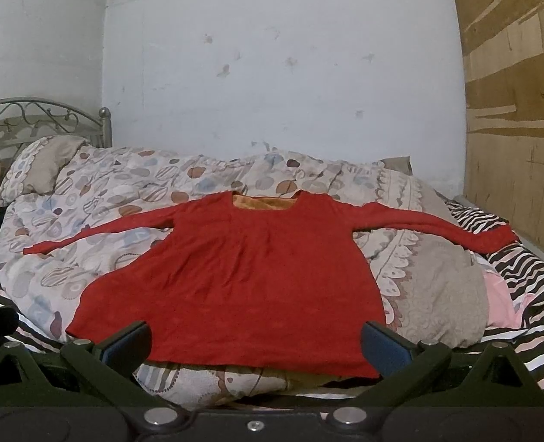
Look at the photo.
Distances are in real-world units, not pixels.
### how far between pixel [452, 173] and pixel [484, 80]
0.579 metres

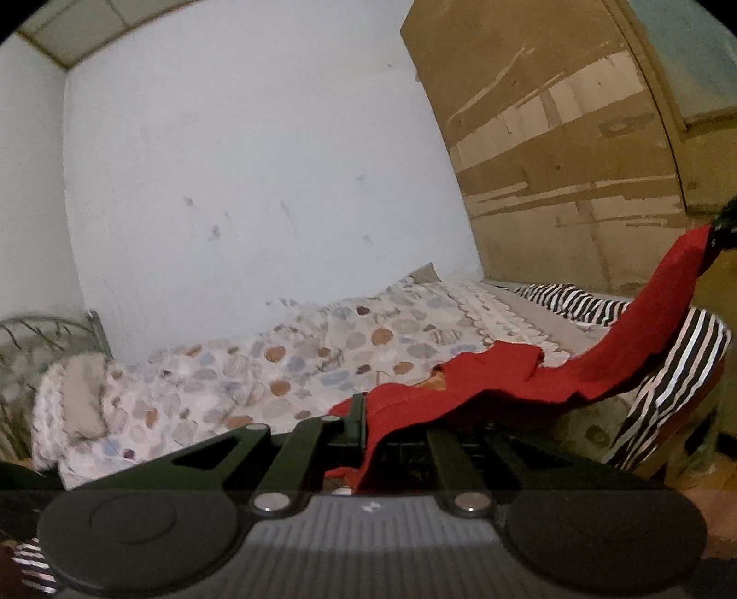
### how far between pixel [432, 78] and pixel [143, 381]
1.988 metres

